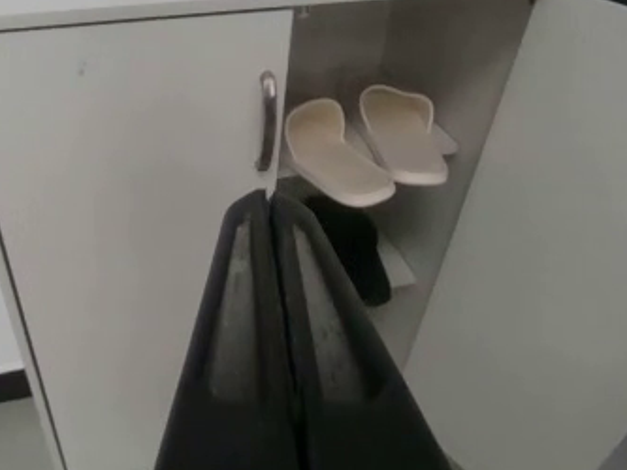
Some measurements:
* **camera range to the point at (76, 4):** 380 millimeters
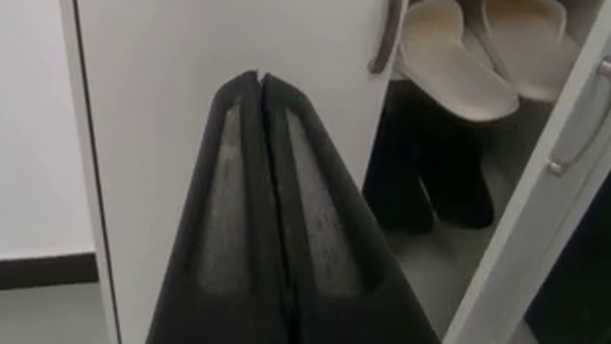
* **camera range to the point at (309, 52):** 484 millimeters
